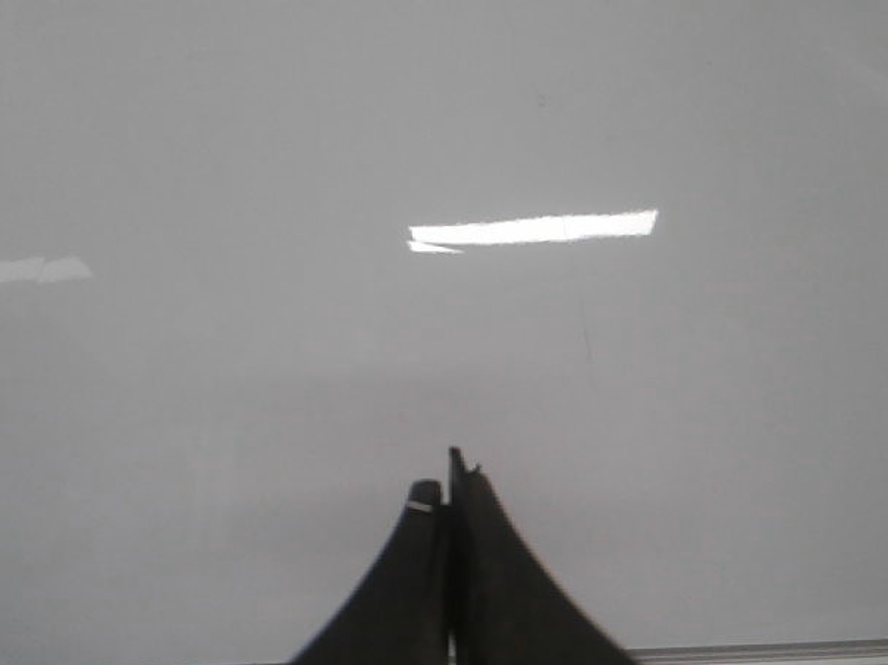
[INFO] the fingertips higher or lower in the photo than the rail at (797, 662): higher
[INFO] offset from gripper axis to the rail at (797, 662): right 7.1 inches and down 8.6 inches
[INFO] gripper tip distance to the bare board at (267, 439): 10.4 inches
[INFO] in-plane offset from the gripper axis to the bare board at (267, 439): left 3.6 inches and down 4.2 inches
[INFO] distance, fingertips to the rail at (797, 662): 13.5 inches
